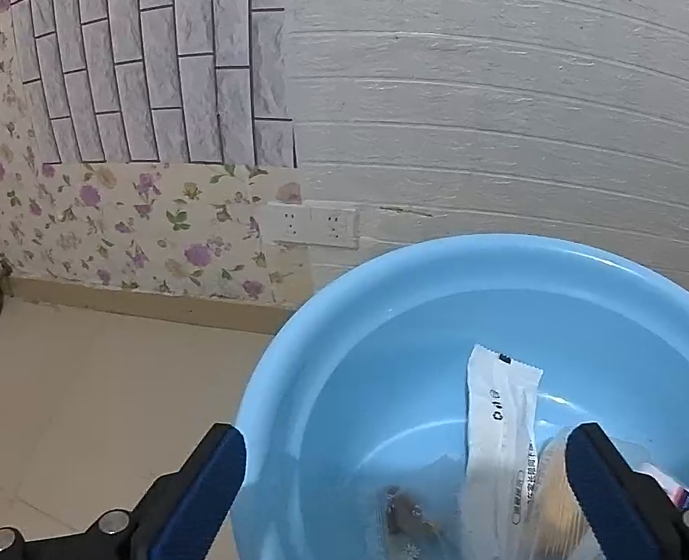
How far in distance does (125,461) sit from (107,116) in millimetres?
736

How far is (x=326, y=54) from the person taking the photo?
0.631 m

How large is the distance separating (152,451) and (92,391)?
0.877ft

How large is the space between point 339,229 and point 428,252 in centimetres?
61.4

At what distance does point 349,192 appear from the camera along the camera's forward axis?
2.582ft

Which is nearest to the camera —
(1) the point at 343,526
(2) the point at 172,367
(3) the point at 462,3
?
(1) the point at 343,526

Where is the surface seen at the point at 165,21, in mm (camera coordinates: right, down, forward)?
(-321, -441, 628)

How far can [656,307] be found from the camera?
20.4 cm

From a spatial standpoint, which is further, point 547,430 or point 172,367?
point 172,367

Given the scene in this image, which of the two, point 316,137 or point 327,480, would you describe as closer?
point 327,480

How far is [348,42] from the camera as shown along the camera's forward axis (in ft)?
2.003

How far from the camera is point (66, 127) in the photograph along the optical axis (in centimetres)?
80.0

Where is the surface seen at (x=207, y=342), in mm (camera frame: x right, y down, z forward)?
(-356, 156, 1101)

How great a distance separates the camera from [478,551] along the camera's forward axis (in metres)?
0.172

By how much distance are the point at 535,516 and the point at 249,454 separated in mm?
145

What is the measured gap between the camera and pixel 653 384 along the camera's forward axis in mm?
207

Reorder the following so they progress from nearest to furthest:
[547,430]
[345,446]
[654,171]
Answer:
[345,446]
[547,430]
[654,171]

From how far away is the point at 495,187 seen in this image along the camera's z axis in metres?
0.715

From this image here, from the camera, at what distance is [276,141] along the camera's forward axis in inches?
29.47

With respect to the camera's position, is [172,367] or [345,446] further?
[172,367]

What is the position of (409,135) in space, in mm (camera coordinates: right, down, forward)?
(101, -236, 693)

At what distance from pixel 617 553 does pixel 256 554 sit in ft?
0.335

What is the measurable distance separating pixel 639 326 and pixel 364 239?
65.5cm
